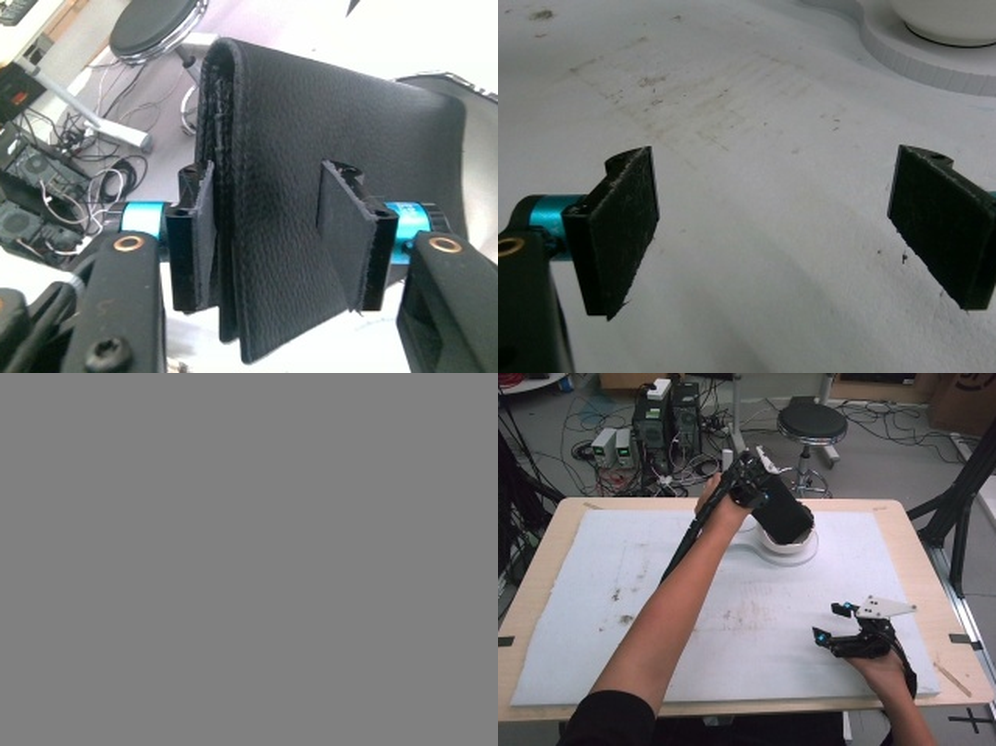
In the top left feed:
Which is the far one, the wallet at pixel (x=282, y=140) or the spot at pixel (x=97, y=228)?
The spot at pixel (x=97, y=228)

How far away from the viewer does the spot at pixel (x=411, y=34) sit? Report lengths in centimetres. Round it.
35 centimetres

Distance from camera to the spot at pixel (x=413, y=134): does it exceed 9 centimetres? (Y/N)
Y

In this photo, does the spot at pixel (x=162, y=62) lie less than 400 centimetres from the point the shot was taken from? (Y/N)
Y

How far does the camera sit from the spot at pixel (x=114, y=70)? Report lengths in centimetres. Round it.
194 centimetres

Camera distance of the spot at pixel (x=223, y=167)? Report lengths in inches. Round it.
4 inches

